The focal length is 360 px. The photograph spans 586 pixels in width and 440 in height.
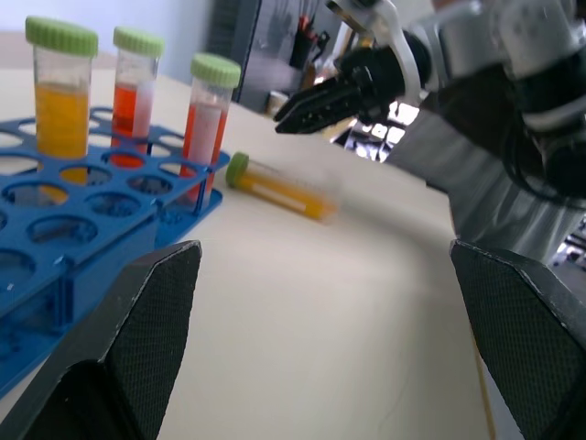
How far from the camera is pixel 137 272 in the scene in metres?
0.07

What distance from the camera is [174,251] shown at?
8.4 cm

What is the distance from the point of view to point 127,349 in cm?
6.1

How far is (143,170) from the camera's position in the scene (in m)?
0.24

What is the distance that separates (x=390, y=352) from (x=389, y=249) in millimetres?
142

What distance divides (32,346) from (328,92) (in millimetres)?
287

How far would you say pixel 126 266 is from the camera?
0.07 meters

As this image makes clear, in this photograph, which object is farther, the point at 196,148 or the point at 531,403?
the point at 196,148

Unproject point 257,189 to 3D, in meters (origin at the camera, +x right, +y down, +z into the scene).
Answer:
(-0.035, -0.032, 0.361)

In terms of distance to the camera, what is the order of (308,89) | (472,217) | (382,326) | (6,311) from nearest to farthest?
(6,311) < (382,326) < (308,89) < (472,217)

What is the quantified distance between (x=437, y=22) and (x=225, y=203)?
0.802 ft

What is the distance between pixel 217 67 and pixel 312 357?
202mm

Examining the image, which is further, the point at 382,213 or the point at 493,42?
the point at 382,213

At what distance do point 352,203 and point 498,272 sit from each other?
0.36m

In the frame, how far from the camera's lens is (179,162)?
0.911 ft

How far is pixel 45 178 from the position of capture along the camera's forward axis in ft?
0.66

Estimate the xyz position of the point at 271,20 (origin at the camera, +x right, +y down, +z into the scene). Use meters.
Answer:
(-0.068, -0.638, 1.139)

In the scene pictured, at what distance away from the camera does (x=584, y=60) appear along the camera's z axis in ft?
0.91

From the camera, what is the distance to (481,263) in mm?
86

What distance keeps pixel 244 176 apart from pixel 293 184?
0.05 m

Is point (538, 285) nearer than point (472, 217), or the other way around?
point (538, 285)

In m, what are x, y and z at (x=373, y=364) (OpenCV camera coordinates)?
(0.048, 0.086, 0.216)

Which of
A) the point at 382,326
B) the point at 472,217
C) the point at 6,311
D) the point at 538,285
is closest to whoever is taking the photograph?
the point at 538,285
